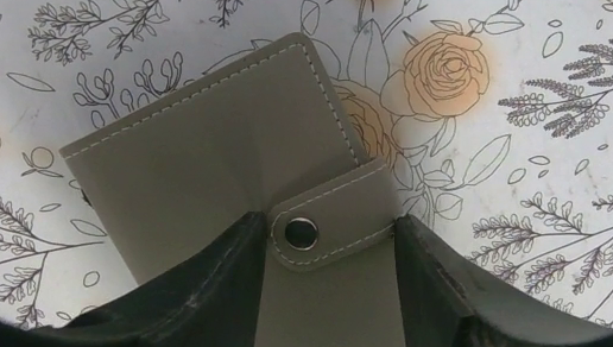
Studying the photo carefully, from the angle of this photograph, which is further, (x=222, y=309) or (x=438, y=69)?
(x=438, y=69)

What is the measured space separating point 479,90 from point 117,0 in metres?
0.111

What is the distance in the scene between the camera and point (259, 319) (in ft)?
0.504

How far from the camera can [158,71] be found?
15.5 cm

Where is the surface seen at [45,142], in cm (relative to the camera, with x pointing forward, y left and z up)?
(16.0, 7.9, 1.0)

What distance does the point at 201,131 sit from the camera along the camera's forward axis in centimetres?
14.4

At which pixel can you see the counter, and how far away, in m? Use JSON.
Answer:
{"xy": [596, 13], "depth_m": 0.150}

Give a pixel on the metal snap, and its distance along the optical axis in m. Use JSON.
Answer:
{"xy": [302, 233], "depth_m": 0.147}

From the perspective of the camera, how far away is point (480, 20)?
0.151 meters

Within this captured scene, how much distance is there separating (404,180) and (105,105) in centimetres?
9.5

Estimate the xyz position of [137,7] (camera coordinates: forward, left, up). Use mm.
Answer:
(151, 49, 48)

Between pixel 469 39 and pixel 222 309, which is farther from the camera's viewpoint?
pixel 469 39

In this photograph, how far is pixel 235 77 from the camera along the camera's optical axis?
0.142m

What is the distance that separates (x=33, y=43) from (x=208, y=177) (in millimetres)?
66

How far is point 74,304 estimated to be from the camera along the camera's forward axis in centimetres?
17.2

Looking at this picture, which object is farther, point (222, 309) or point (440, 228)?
point (440, 228)

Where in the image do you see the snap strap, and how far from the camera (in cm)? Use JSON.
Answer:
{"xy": [346, 209], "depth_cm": 14.7}

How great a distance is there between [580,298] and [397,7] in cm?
11.5

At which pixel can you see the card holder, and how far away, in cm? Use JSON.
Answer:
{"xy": [216, 149], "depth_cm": 14.5}

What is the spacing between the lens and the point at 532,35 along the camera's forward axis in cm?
15.2

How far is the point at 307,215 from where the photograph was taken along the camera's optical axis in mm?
147
